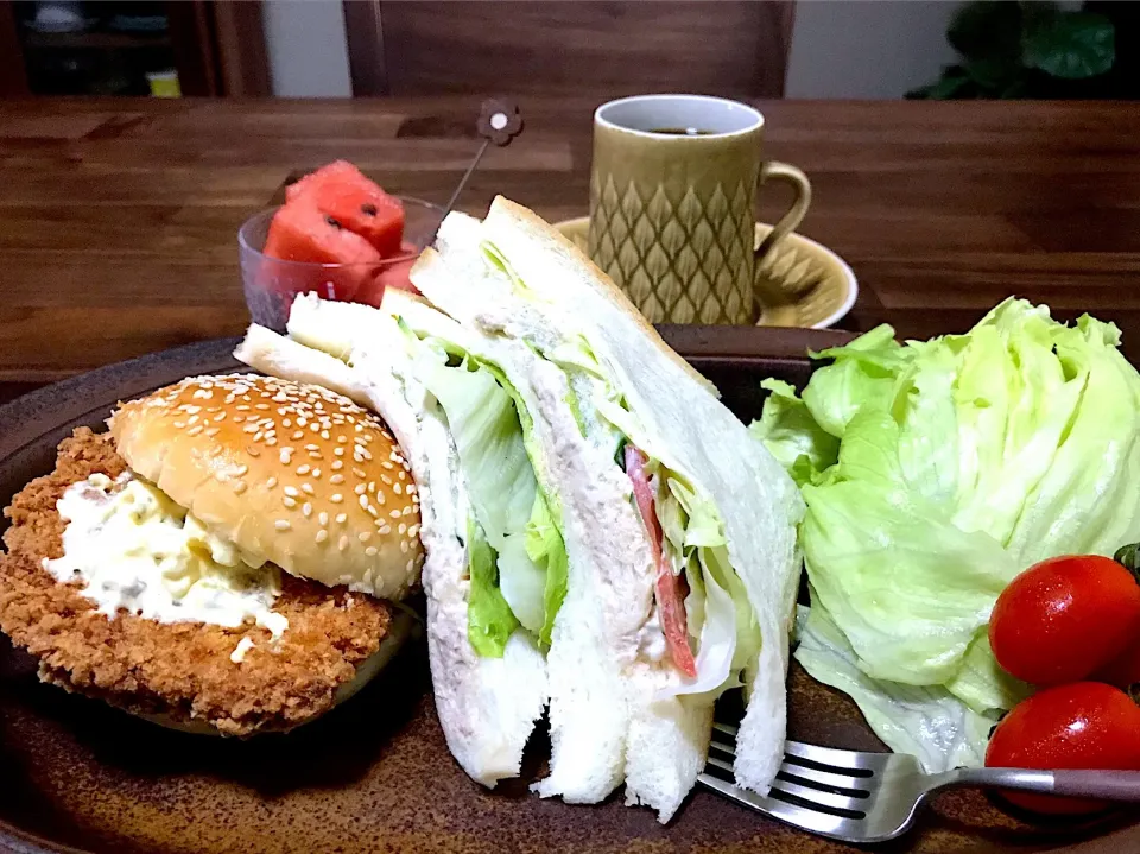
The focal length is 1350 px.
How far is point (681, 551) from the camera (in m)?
0.310
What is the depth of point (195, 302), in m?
0.475
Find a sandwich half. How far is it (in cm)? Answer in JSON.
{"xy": [679, 498], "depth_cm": 30.8}
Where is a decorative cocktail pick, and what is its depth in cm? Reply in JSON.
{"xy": [493, 133], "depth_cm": 53.3}
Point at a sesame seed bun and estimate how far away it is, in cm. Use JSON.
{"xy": [283, 476], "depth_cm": 31.7}
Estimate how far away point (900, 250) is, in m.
0.532
